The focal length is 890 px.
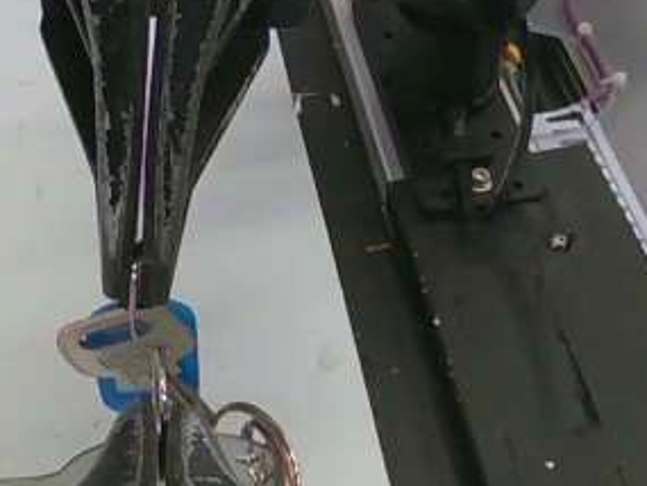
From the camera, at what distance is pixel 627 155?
1.799ft

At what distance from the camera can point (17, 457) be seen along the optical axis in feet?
1.360

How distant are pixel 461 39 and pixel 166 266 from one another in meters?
0.390

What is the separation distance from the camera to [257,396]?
17.39 inches

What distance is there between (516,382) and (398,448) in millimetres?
66

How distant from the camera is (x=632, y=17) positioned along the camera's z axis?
2.063ft

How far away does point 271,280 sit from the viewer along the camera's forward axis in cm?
48.9

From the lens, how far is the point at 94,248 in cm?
50.0

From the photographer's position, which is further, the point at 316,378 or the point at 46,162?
the point at 46,162

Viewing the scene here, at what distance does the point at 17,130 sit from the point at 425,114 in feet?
0.842

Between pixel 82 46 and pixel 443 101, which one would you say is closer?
pixel 82 46

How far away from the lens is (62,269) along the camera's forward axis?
0.490 metres

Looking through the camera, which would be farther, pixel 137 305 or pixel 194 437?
pixel 137 305

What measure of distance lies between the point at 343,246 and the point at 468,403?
0.402 ft

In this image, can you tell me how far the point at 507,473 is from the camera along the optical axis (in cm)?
41.9

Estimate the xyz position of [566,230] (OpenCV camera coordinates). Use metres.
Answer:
(0.128, -0.005, 0.508)

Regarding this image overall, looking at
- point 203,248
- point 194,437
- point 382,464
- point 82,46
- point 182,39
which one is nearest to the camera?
point 194,437

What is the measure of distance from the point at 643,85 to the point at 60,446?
0.411m

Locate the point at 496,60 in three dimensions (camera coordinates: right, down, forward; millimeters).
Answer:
(95, -103, 539)

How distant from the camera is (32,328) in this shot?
464 mm

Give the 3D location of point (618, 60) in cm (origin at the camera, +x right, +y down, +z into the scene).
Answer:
(18.0, -11.2, 60.2)

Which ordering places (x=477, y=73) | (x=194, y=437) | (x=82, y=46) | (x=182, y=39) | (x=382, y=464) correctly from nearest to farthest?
(x=194, y=437)
(x=182, y=39)
(x=82, y=46)
(x=382, y=464)
(x=477, y=73)

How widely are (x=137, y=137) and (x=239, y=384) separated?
309 millimetres
